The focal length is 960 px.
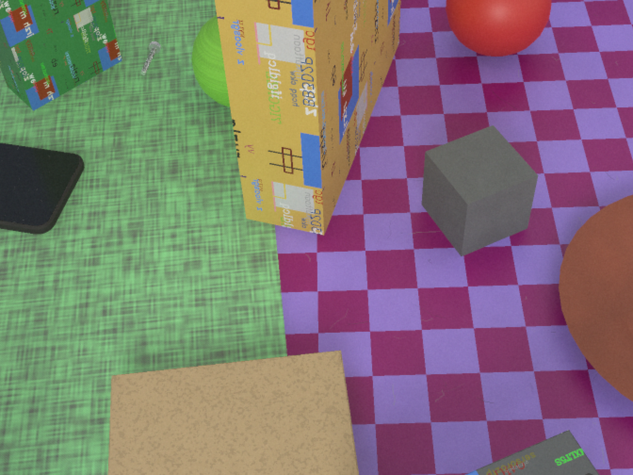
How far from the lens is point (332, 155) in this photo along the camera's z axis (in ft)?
2.007

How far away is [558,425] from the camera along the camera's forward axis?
54.5 cm

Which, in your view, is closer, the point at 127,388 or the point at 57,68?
the point at 127,388

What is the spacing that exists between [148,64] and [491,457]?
40.5 centimetres

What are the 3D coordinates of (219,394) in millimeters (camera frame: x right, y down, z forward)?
(-55, 88, 541)

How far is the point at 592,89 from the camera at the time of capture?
722 mm

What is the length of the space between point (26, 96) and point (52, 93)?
0.065 ft

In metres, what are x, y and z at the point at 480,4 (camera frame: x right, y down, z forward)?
(0.120, -0.170, 0.699)

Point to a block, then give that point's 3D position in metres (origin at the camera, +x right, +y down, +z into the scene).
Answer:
[478, 189], at (0.100, -0.029, 0.593)

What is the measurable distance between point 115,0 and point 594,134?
0.409m

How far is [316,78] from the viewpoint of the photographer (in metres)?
0.535

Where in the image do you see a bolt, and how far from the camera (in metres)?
(154,50), 0.758 metres

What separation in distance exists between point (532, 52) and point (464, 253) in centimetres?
21.3

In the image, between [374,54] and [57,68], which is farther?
[57,68]

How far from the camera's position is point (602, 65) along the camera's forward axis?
738 millimetres

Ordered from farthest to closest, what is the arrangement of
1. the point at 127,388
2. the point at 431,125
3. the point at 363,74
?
the point at 431,125, the point at 363,74, the point at 127,388

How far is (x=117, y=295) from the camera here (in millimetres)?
614

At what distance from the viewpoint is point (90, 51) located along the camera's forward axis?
73.3 centimetres

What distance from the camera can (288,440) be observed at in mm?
521
